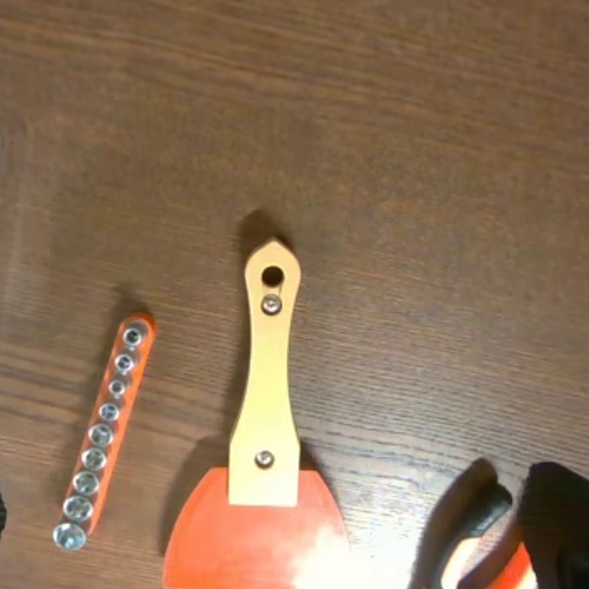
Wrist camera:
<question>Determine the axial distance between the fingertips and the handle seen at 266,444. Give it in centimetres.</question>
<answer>13.8 cm</answer>
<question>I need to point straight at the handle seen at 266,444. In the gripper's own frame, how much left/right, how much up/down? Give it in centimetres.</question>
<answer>0.3 cm right / 10.7 cm down</answer>
